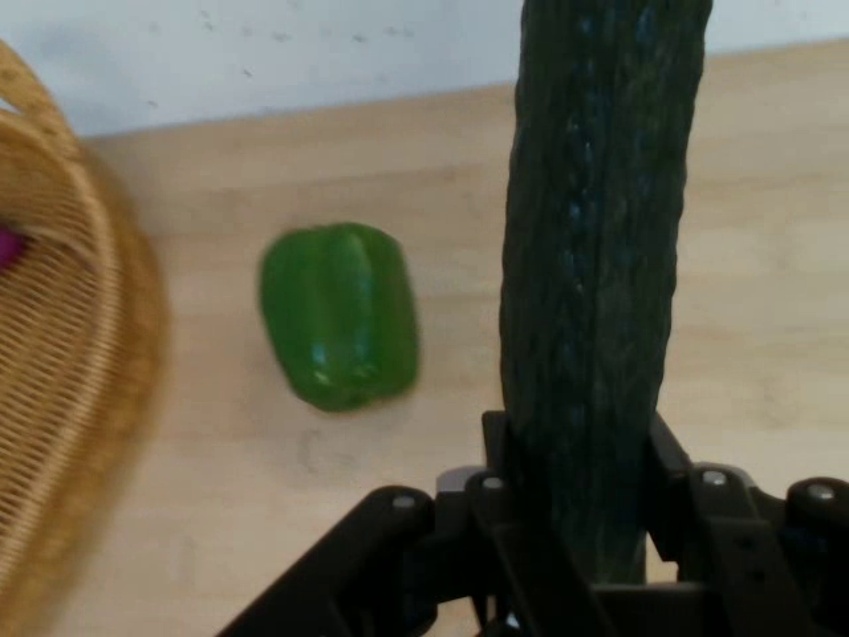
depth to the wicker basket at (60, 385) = 43.9 centimeters
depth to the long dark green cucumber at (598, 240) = 14.0 centimeters
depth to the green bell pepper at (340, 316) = 36.3 centimeters
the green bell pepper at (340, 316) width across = 7.5 centimeters
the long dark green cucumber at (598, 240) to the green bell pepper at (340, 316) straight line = 23.4 centimeters
